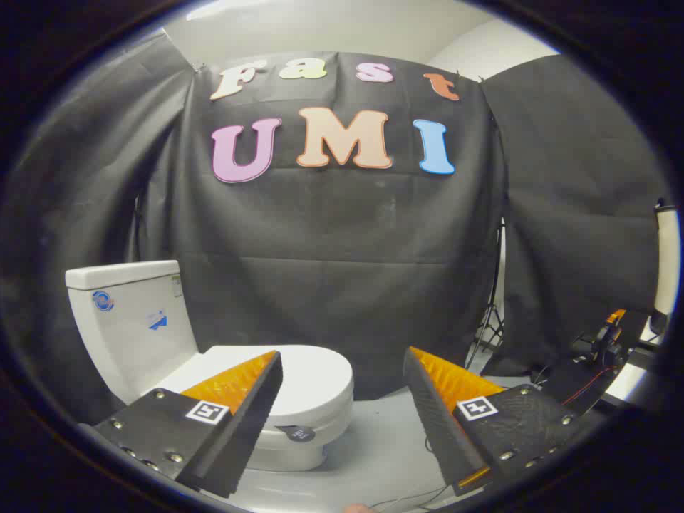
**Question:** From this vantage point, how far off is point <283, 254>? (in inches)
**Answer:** 32

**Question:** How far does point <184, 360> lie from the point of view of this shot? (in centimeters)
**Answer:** 46

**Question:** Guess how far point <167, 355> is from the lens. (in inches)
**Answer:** 16

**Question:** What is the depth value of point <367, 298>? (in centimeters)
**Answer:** 82

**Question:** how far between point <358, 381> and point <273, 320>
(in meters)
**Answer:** 0.45

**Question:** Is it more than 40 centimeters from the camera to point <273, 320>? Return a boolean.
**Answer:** True

